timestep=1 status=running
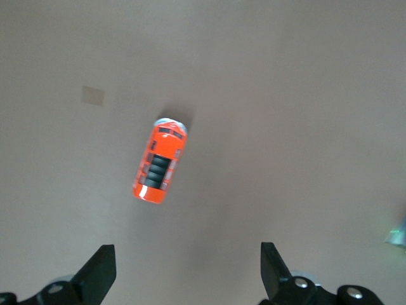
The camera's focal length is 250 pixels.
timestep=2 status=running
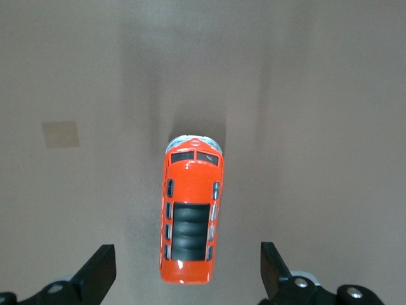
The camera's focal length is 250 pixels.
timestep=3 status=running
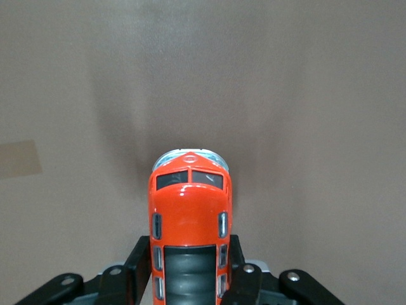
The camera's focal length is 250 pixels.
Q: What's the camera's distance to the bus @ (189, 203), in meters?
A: 0.123 m
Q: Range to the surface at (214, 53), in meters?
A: 0.159 m
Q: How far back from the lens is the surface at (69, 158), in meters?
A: 0.165 m
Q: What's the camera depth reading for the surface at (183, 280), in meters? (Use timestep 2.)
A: 0.199 m
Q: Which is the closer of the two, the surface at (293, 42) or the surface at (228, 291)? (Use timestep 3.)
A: The surface at (228, 291)
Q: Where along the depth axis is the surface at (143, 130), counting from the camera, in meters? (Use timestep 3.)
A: 0.165 m
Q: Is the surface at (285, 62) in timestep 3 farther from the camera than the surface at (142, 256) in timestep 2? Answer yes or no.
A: No
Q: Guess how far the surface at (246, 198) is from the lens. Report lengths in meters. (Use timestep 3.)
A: 0.178 m
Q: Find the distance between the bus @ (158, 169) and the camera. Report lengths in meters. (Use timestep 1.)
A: 0.343 m
